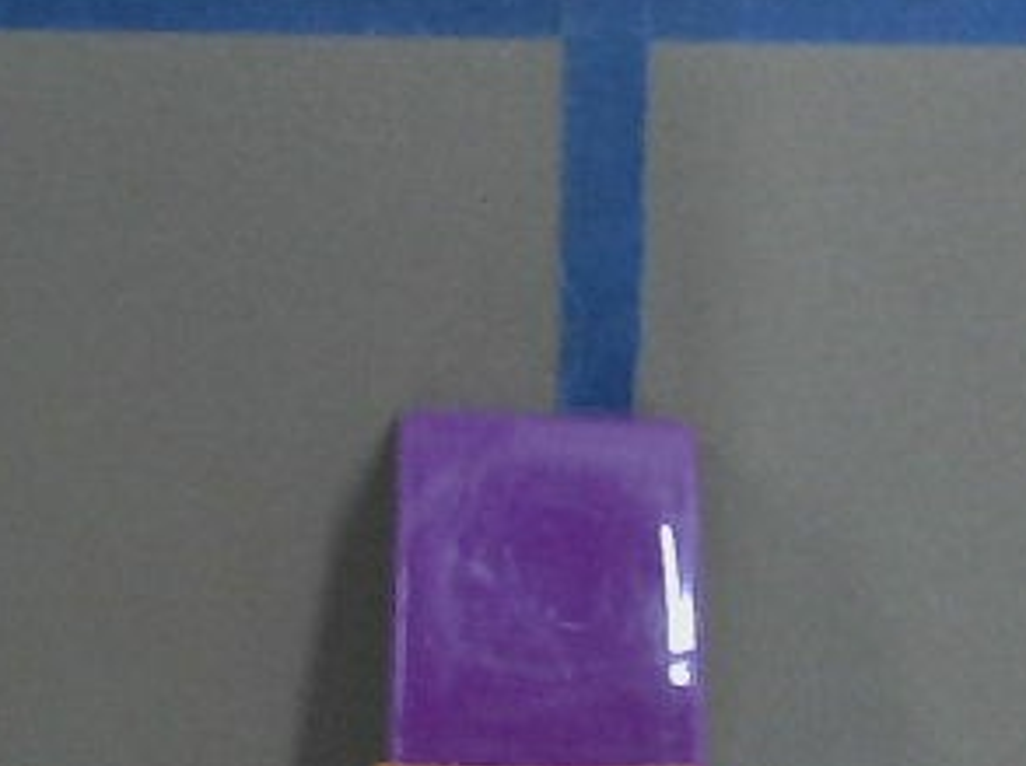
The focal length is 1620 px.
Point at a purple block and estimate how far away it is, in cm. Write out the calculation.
Location: (548, 529)
Endpoints: (397, 591), (695, 591)
Size in pixels = 695 − 397 = 298 px
Actual size ≈ 3.1 cm
Distance from the camera = focal length × actual size ÷ size in pixels = 1620 × 3.1 ÷ 298 = 16.9 cm
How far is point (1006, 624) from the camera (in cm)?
19.3
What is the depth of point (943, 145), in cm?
19.1
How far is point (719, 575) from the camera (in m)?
0.193
